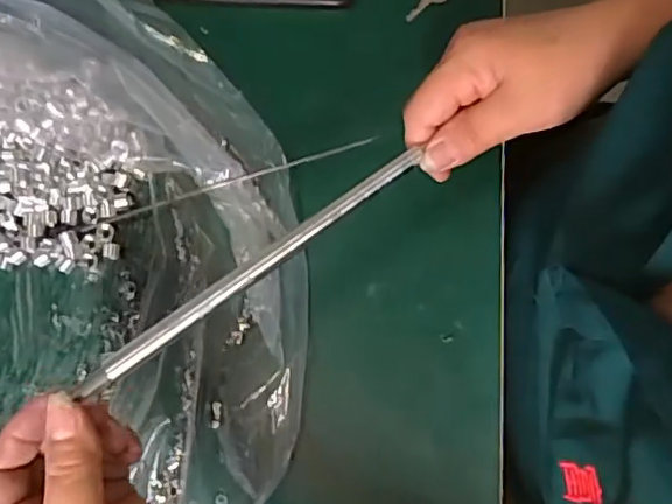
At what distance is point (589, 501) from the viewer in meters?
0.249

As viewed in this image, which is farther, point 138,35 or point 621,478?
point 138,35

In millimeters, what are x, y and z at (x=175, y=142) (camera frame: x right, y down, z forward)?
(-107, -73, 437)

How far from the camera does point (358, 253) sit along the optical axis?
430mm

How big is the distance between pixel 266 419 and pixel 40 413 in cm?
13.7

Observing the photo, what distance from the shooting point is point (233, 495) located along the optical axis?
396mm

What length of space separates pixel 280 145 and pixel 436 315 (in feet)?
0.489

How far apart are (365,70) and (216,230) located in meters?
0.146

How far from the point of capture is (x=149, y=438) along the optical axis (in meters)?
0.406

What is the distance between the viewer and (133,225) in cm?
43.8

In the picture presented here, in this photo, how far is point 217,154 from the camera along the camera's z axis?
1.444ft

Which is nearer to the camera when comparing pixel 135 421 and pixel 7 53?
pixel 135 421

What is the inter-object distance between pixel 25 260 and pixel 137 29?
0.556 ft

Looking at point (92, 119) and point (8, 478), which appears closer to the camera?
point (8, 478)

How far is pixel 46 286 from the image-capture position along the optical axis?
43.9 centimetres

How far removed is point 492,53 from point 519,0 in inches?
43.39

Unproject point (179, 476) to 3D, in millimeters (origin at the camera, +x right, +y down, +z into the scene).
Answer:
(-96, 138, 403)

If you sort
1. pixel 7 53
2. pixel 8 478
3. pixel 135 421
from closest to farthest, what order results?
pixel 8 478 < pixel 135 421 < pixel 7 53

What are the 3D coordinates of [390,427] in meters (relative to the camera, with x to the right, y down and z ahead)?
(0.034, 0.109, 0.407)

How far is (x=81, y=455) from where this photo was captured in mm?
283

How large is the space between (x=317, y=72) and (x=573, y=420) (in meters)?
0.282

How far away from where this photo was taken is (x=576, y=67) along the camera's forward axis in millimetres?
320

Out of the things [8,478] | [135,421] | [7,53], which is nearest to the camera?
[8,478]
